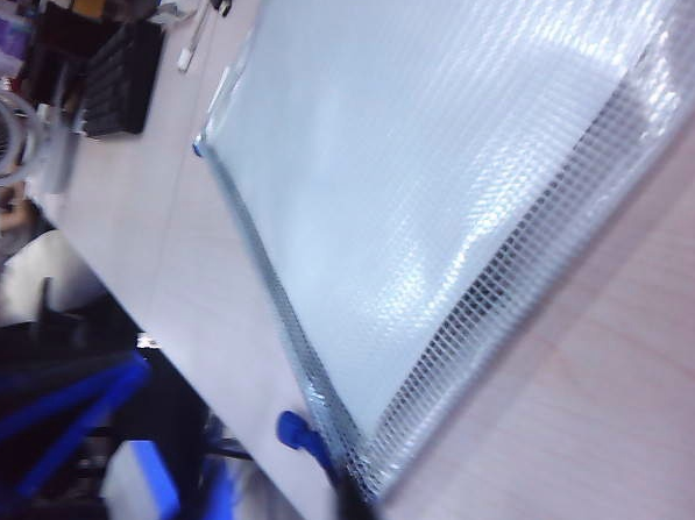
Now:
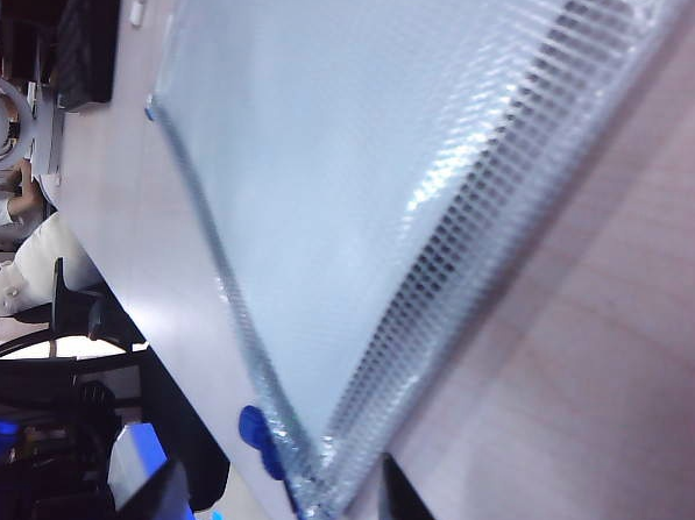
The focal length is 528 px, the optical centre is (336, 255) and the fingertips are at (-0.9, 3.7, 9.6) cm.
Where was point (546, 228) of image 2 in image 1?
[576, 268]
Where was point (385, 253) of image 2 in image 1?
[444, 277]
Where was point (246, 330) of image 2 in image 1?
[297, 342]
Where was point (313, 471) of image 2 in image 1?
[361, 459]
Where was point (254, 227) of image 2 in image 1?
[309, 253]
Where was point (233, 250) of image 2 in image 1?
[284, 273]
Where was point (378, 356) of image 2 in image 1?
[433, 359]
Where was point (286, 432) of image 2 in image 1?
[335, 427]
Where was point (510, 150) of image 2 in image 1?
[554, 207]
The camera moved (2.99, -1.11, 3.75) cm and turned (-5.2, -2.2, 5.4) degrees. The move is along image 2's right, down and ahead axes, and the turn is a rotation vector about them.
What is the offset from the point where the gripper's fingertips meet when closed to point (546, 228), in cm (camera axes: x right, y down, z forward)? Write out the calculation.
Match in image 1: (576, 268)
Lens distortion: small
With the camera's turn undone = (576, 268) rotated by (5.2, 2.2, -5.4) degrees = (600, 196)
Parallax in x = 600 - 546 = 54 px
Pixels from centre = 600 - 336 = 264 px
Depth = (focal length * move right - pixels from centre * move ahead) / parallax = (528 * 2.99 - 264 * 3.75) / 54 = (1578.72 - 990) / 54 = 588.72 / 54 = 10.9 cm
Right of the camera = (x - centre x) * depth / focal length = (546 - 336) * 10.9 / 528 = 4.3 cm
Down from the camera = (y - centre y) * depth / focal length = (228 - 255) * 10.9 / 528 = -0.6 cm
Offset = (right, down, depth) - fingertips = (4.3, -0.6, 10.9) - (-0.9, 3.7, 9.6) = (5.2, -4.3, 1.3) cm
Would the fingertips close on that exact spot? no
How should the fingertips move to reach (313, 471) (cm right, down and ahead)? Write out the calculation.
Match in image 1: (361, 459)
Lens distortion: small
With the camera's turn undone = (361, 459) rotated by (5.2, 2.2, -5.4) degrees = (397, 402)
Parallax in x = 397 - 313 = 84 px
Pixels from centre = 397 - 336 = 61 px
Depth = (focal length * move right - pixels from centre * move ahead) / parallax = (528 * 2.99 - 61 * 3.75) / 84 = (1578.72 - 228.75) / 84 = 1349.97 / 84 = 16.1 cm
Right of the camera = (x - centre x) * depth / focal length = (313 - 336) * 16.1 / 528 = -0.7 cm
Down from the camera = (y - centre y) * depth / focal length = (471 - 255) * 16.1 / 528 = 6.6 cm
Offset = (right, down, depth) - fingertips = (-0.7, 6.6, 16.1) - (-0.9, 3.7, 9.6) = (0.2, 2.9, 6.5) cm
Would the fingertips close on that exact spot? no
